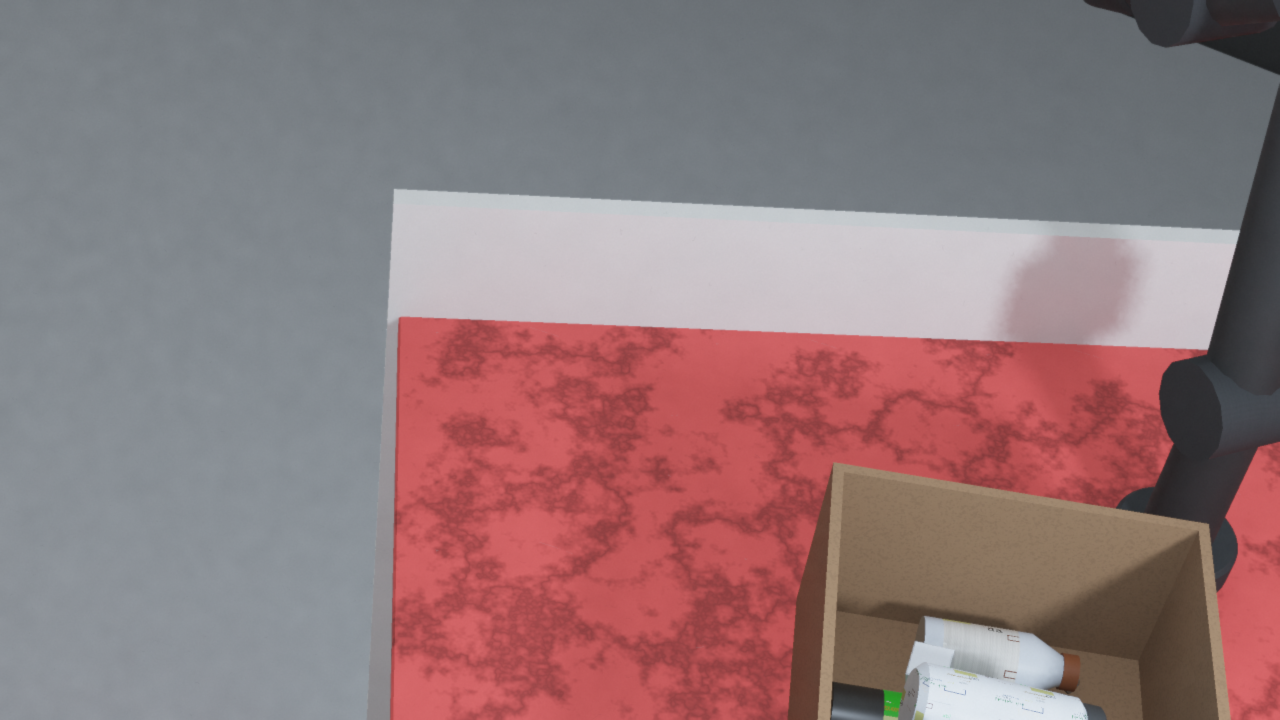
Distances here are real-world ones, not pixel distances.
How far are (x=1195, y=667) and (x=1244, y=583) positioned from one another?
0.902ft

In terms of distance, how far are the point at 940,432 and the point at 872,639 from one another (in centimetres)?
26.4

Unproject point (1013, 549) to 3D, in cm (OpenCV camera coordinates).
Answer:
(30.0, 15.2, 170.4)

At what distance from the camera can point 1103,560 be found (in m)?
1.70

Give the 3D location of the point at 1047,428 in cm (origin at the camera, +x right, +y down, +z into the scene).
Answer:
(37.9, 6.4, 197.2)

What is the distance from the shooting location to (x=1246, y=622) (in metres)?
1.83

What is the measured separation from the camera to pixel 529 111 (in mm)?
3495

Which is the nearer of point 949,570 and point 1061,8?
point 949,570

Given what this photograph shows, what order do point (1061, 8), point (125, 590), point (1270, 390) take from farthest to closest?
point (1061, 8), point (125, 590), point (1270, 390)

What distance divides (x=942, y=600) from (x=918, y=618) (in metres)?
0.03

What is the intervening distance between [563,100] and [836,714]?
2.04 metres

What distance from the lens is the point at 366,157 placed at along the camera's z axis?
3360mm

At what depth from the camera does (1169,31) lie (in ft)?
5.50

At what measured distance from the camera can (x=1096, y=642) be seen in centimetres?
177.1

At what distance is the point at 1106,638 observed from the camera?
176.6 cm

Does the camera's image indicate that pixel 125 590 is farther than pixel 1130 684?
Yes

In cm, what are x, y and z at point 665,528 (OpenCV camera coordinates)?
(2.2, 14.5, 182.7)

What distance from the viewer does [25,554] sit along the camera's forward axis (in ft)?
8.91

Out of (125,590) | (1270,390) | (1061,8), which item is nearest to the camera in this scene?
(1270,390)

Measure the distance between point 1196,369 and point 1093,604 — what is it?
0.21m

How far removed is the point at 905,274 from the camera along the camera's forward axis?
198.0 cm

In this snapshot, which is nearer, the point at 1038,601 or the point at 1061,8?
the point at 1038,601

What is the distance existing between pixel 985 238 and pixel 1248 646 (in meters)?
0.43
